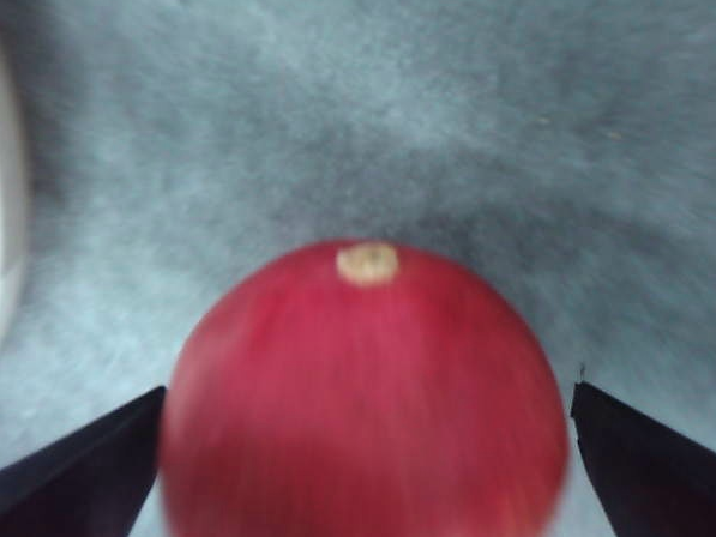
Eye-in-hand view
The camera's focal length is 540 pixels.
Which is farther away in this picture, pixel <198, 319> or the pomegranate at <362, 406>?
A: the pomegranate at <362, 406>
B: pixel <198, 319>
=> B: pixel <198, 319>
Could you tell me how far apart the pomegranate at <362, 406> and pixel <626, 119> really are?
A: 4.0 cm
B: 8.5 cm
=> B: 8.5 cm
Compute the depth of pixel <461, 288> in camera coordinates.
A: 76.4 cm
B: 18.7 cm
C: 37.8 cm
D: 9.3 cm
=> D: 9.3 cm
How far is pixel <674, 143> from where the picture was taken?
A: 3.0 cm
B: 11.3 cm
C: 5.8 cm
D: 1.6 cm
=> B: 11.3 cm
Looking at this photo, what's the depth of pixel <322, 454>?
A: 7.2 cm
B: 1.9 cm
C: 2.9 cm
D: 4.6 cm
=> A: 7.2 cm
